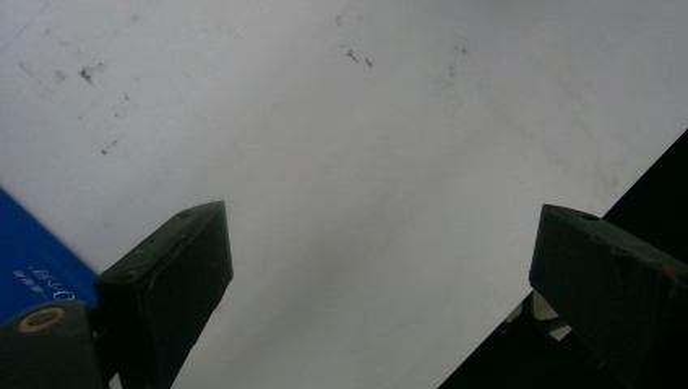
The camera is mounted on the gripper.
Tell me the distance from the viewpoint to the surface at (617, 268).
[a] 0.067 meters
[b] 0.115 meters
[a]
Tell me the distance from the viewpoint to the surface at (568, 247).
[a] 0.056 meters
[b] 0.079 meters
[b]
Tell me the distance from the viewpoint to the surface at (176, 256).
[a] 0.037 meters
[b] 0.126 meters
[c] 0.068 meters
[c]
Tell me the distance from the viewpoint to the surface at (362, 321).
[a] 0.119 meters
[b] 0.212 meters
[b]
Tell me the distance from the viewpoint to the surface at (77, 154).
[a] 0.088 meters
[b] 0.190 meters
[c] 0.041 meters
[b]
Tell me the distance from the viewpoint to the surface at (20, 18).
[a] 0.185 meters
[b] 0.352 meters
[a]
